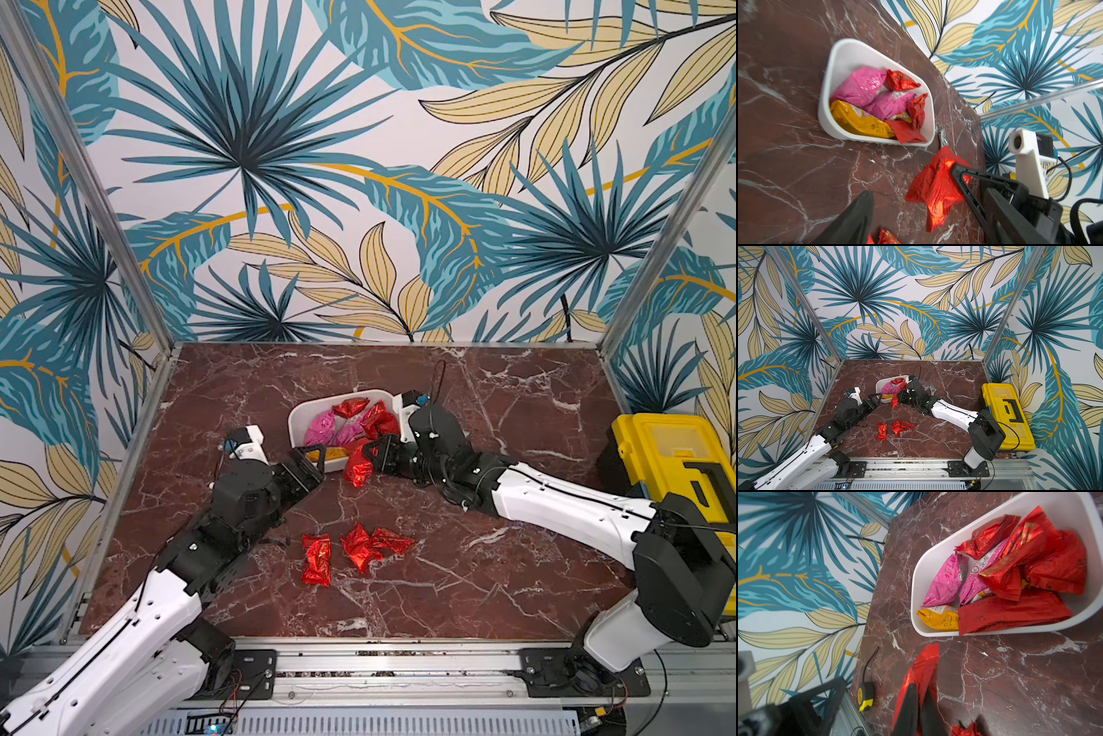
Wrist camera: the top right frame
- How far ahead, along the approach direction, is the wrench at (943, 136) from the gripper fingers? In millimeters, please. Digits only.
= 343
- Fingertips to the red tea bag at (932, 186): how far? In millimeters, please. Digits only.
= 98
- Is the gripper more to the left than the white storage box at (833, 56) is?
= no
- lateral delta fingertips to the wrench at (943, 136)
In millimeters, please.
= right by 48
